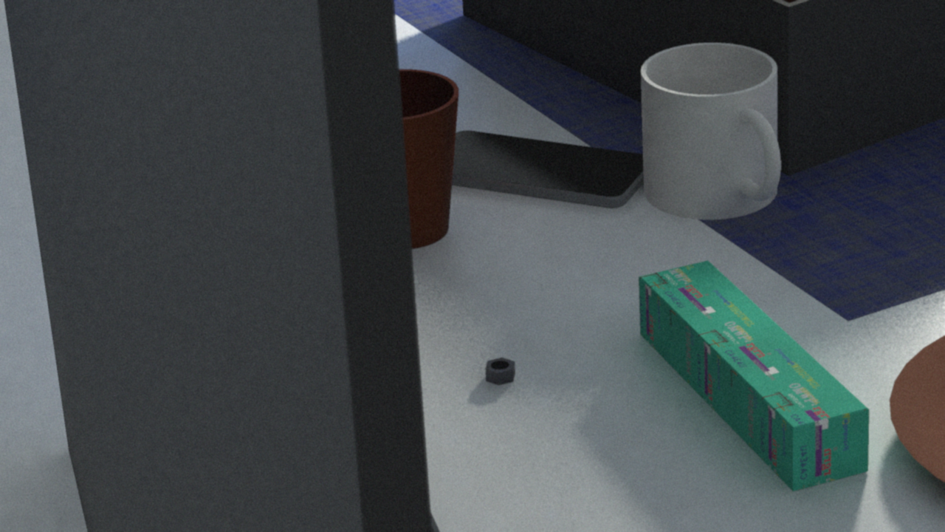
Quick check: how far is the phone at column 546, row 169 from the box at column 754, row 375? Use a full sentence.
Measured point to point, the phone at column 546, row 169 and the box at column 754, row 375 are 0.36 m apart.
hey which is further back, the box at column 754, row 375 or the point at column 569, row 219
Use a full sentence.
Between the box at column 754, row 375 and the point at column 569, row 219, the more distant from the lens is the point at column 569, row 219.
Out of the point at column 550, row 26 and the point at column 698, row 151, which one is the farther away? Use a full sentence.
Of the pair the point at column 550, row 26 and the point at column 698, row 151, the one farther out is the point at column 550, row 26.
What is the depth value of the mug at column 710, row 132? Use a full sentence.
From where the picture was taken, the mug at column 710, row 132 is about 1.67 m away.
